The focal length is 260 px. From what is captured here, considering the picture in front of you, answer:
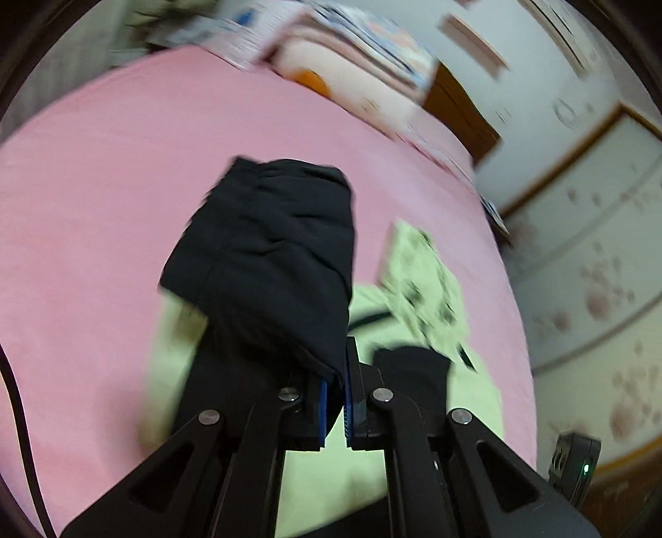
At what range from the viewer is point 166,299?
239mm

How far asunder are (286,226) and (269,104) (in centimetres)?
71.1

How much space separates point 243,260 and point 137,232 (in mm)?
261

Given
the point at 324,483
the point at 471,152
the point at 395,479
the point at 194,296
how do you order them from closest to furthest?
the point at 395,479
the point at 194,296
the point at 324,483
the point at 471,152

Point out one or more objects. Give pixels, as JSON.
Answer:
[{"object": "floral wall", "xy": [599, 298]}]

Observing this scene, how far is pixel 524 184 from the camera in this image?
153.7 centimetres

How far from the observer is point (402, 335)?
1.249ft

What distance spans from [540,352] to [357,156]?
1520 mm

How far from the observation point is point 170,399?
193mm

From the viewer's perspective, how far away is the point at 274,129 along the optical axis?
0.531 m

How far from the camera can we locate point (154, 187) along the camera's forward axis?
0.950 feet

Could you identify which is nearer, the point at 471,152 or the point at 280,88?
the point at 280,88

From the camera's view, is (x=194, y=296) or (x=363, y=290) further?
(x=363, y=290)

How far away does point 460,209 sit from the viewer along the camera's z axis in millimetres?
1040

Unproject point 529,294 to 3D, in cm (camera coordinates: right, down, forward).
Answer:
(138.4, 8.8, 138.9)

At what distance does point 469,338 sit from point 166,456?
62.1 cm

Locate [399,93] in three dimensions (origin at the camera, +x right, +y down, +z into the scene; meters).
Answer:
(0.274, -0.752, 0.795)

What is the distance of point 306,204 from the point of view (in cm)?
11.3
